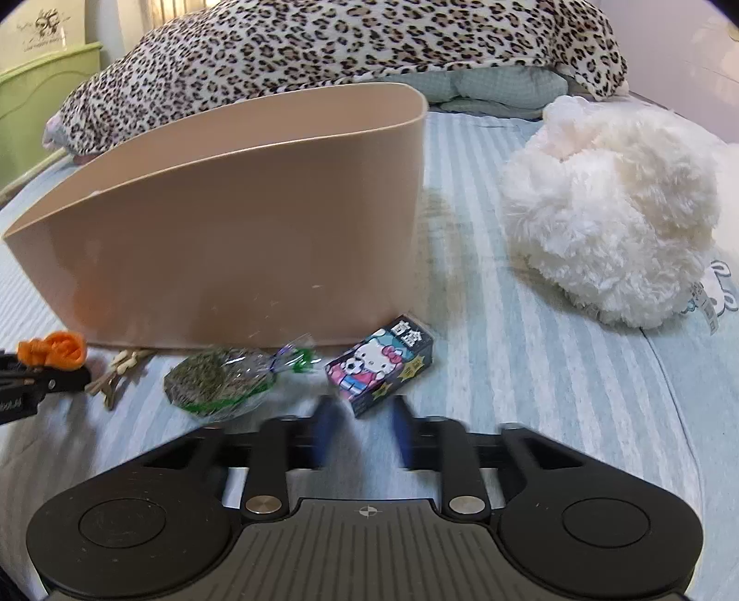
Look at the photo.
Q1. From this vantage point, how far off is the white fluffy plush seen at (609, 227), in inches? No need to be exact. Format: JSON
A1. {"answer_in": 6}

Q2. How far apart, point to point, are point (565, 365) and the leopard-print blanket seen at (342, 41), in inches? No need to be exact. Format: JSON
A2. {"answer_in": 25}

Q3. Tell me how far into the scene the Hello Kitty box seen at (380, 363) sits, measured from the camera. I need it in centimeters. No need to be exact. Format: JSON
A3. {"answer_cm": 16}

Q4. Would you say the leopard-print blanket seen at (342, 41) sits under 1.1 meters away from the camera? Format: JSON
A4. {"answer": true}

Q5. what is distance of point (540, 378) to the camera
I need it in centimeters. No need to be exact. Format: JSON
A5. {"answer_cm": 17}

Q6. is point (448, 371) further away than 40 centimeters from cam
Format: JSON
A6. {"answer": false}

